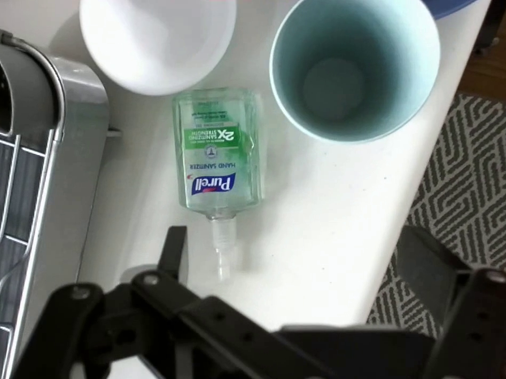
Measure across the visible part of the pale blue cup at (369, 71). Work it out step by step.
Actual span ≈ 8.7 cm
Opposite edges: (270, 71), (437, 71)
Span in pixels = 437 − 270 = 167 px
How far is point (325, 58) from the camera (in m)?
0.330
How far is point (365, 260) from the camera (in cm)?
35.0
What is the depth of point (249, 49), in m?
0.347
